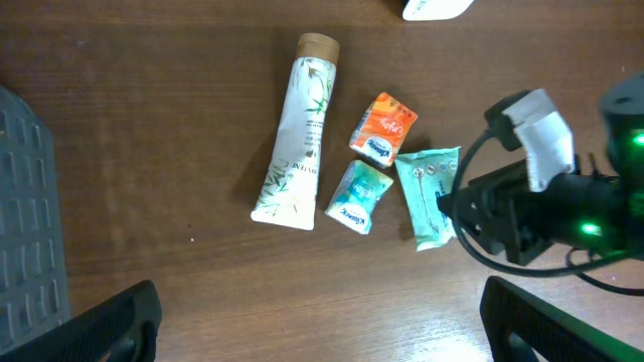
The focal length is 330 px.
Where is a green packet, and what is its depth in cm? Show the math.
Location: (426, 167)
Edges: (426, 150), (441, 245)
Apparent size = √((441 − 426)² + (245 − 150)²) = 96 px
Real size ≈ 11.6 cm
Distance from the camera = focal length × real size ÷ apparent size = 330 × 11.6 ÷ 96 = 39.9 cm
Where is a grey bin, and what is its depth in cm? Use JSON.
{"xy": [34, 297], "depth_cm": 26.3}
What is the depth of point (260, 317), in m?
0.37
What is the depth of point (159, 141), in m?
0.36
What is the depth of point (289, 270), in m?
0.38
